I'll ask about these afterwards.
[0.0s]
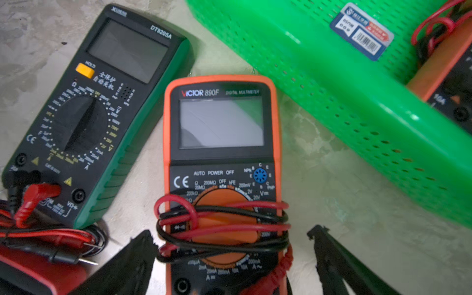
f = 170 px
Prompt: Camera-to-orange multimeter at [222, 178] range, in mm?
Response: ~106 millimeters.

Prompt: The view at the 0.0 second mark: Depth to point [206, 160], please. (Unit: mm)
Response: ~110 millimeters.

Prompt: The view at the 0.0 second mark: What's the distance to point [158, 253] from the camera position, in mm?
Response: ~102 millimeters.

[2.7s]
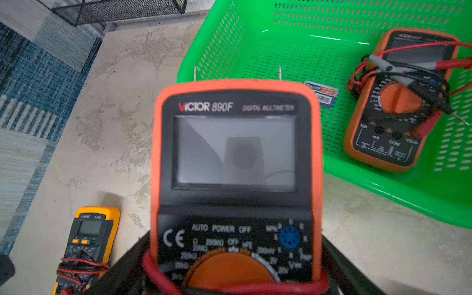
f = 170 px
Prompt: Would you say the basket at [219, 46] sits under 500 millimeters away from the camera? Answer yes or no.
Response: Yes.

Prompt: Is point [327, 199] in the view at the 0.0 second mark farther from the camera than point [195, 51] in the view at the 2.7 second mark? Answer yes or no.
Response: No.

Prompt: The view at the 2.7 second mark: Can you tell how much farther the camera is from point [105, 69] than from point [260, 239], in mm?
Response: ~408 millimeters.

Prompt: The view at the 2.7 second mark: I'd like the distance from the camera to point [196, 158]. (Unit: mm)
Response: ~69 millimeters.

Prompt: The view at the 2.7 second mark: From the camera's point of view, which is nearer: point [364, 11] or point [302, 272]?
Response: Point [302, 272].

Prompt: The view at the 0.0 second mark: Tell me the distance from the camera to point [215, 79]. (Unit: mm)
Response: ~115 millimeters.

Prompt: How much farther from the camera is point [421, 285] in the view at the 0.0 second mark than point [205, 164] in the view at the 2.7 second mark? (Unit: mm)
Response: 66 millimeters.

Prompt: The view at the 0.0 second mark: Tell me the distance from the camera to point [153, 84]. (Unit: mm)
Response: ~137 millimeters.

